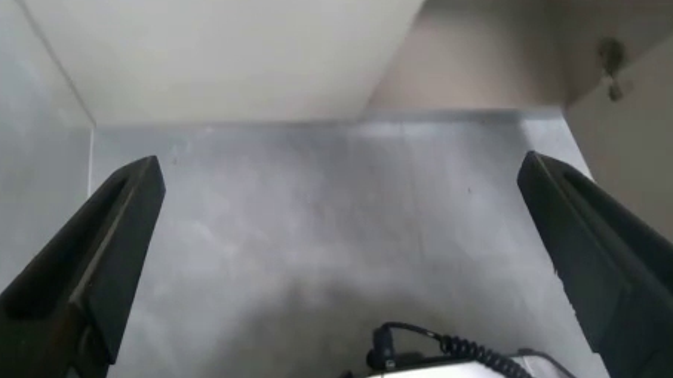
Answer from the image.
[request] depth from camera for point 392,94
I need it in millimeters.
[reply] The camera is 804 millimeters from point 392,94.
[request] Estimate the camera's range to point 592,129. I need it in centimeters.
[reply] The camera is 83.4 centimeters from point 592,129.
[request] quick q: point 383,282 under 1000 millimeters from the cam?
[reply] Yes
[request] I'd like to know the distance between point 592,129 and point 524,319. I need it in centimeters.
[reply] Best guess: 35.0 centimeters.
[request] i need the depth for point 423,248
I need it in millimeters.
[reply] Its depth is about 880 millimeters.
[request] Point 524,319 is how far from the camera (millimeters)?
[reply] I'd estimate 882 millimeters.
